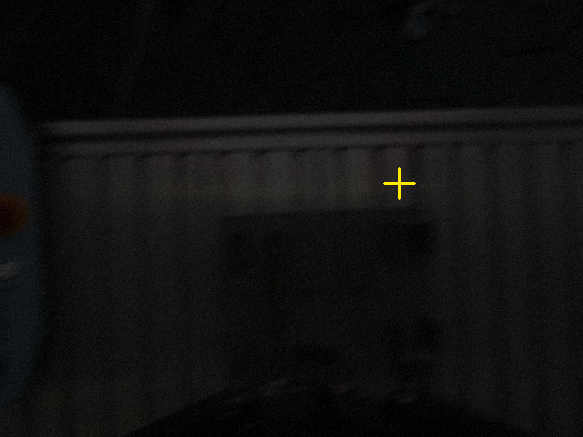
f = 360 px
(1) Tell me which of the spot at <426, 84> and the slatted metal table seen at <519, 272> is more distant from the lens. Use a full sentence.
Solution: Of the spot at <426, 84> and the slatted metal table seen at <519, 272>, the one sitting further away is the spot at <426, 84>.
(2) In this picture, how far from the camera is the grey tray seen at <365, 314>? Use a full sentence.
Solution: By my estimate, the grey tray seen at <365, 314> is 14.0 inches from the camera.
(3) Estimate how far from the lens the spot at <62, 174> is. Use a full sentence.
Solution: From the viewpoint of this photo, the spot at <62, 174> is 14.3 inches away.
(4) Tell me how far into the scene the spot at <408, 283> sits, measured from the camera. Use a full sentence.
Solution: Seen from the camera, the spot at <408, 283> lies at a depth of 14.1 inches.
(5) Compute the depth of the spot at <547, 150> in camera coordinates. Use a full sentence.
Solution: From the lens, the spot at <547, 150> is about 14.6 inches away.
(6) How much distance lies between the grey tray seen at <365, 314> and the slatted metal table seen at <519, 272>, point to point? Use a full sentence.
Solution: The actual distance between the grey tray seen at <365, 314> and the slatted metal table seen at <519, 272> is close to 6.6 inches.
